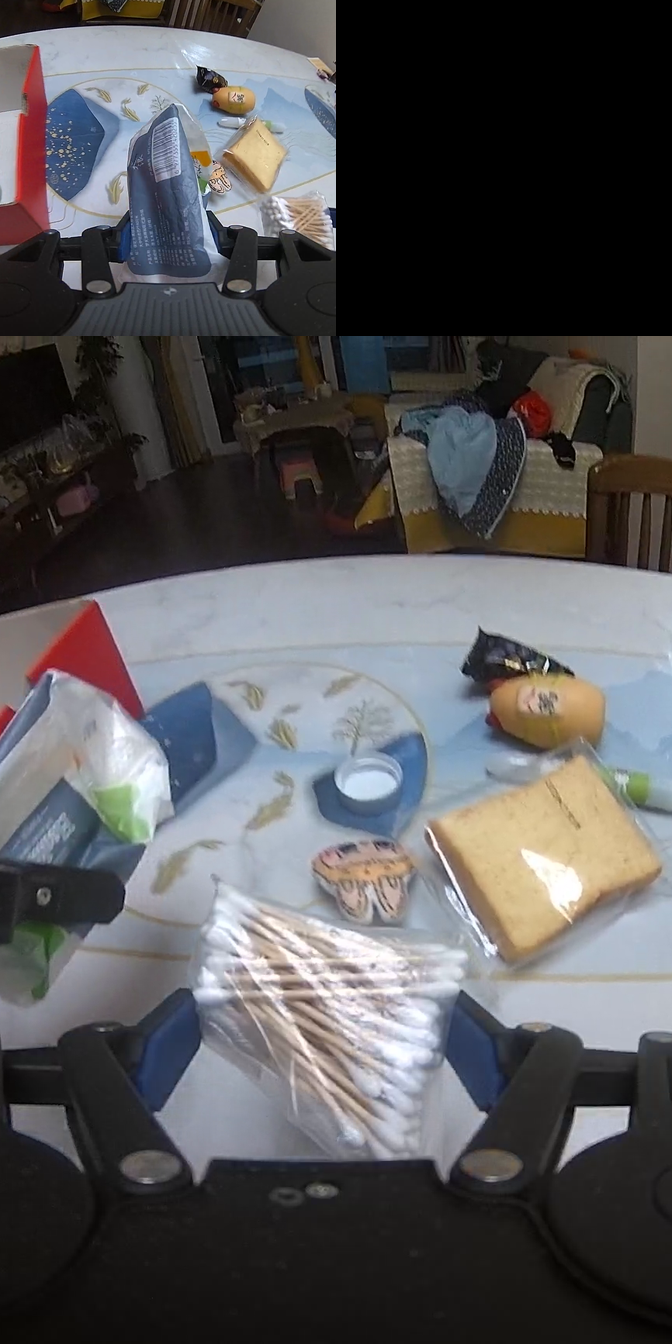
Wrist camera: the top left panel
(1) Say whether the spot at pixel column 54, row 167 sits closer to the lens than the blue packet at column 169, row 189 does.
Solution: no
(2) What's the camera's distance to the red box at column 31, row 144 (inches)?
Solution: I'd say 7.9 inches.
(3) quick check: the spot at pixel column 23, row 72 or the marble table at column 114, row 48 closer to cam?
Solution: I'd say the spot at pixel column 23, row 72.
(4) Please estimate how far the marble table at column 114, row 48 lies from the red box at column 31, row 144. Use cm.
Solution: About 32.2 centimetres apart.
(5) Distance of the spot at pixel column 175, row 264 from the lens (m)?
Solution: I'd estimate 0.101 metres.
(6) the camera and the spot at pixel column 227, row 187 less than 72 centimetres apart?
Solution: yes
